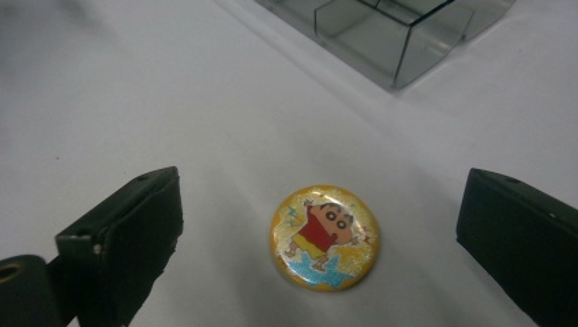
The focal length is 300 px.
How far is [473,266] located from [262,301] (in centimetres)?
8.4

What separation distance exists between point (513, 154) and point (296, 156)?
10.4 centimetres

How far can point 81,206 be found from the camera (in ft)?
0.466

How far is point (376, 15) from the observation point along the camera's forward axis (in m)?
0.136

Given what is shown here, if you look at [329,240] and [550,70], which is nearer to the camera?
[329,240]

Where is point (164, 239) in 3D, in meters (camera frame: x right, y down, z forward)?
(-0.032, 0.019, 0.075)

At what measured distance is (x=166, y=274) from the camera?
0.122 metres

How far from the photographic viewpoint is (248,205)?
0.447 ft

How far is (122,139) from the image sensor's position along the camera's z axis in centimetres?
16.3

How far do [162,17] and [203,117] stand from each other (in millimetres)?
115

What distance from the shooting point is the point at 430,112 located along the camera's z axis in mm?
158

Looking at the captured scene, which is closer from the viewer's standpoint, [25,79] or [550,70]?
[550,70]

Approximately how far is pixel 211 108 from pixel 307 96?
0.055 meters

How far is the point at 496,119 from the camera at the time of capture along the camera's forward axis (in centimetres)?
15.2

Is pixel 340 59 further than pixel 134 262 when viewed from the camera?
Yes

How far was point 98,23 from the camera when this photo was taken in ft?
0.740

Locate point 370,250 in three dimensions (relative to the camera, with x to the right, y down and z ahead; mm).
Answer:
(32, 34, 116)
